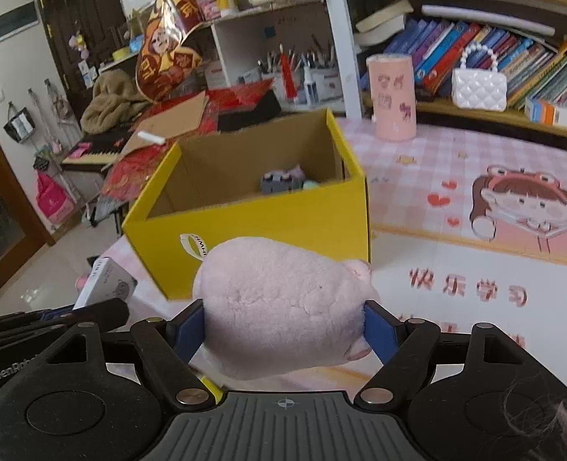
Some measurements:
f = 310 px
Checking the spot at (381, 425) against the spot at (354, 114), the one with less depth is the spot at (381, 425).
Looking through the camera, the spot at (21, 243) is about 1908 millimeters away.
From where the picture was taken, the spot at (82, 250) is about 1905 millimeters away.
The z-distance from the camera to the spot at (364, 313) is 126 millimeters.
